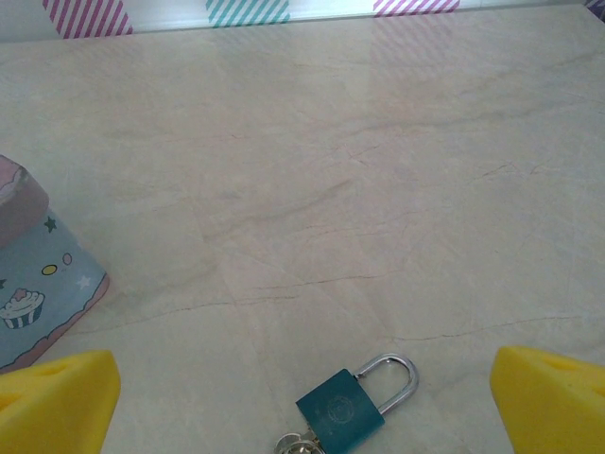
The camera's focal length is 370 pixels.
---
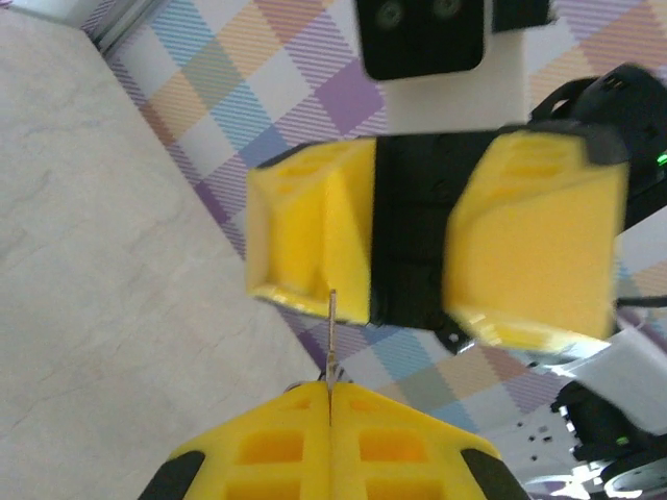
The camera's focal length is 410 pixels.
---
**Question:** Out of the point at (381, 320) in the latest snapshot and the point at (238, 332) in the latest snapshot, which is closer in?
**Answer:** the point at (381, 320) in the latest snapshot

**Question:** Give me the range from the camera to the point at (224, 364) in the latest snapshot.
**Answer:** approximately 54.9 centimeters

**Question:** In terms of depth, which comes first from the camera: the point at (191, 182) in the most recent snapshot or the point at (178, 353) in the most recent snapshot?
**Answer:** the point at (178, 353) in the most recent snapshot

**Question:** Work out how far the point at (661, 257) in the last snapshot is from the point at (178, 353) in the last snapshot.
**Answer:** approximately 72.3 centimeters

